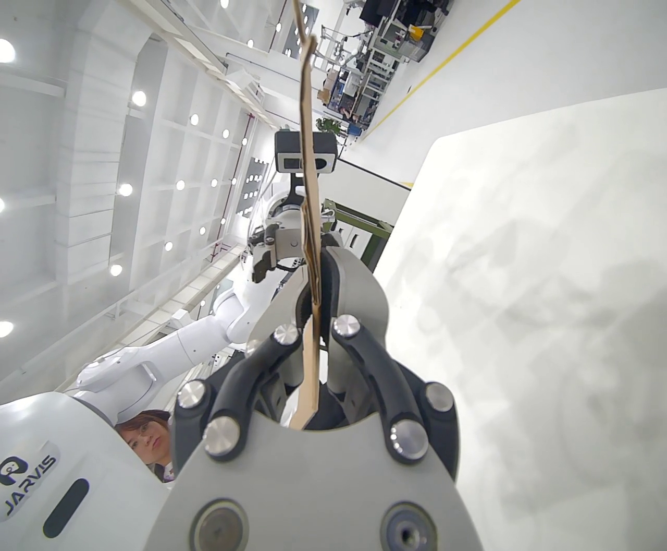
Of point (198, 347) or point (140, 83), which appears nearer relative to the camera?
point (198, 347)

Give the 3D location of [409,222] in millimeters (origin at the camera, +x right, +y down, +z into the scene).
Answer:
(180, -83, 561)

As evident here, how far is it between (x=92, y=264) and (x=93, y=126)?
221.2cm

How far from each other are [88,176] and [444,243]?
5280 mm

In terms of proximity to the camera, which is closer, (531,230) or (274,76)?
(531,230)

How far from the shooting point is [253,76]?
5024 millimetres

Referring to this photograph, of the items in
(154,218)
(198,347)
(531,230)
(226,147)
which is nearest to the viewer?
(531,230)

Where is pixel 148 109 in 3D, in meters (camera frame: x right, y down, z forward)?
(-3.170, -2.597, 4.149)

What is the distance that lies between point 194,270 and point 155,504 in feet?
22.216

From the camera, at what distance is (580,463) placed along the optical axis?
14.6 centimetres

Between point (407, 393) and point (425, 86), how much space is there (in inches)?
139.26

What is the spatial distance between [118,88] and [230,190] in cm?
332.0

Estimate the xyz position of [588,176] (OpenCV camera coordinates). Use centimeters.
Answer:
(23.2, -7.3, 20.5)

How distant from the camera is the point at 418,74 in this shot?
3221mm

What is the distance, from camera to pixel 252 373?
0.072 m

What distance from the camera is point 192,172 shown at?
5423 mm

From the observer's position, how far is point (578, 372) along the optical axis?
0.558 feet

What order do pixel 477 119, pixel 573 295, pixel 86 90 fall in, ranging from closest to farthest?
pixel 573 295 → pixel 477 119 → pixel 86 90

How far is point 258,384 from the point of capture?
7.0cm

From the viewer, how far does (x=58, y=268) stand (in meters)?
3.545

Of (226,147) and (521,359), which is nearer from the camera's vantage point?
(521,359)

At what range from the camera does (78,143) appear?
11.053 ft

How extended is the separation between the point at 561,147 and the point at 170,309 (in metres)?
6.542
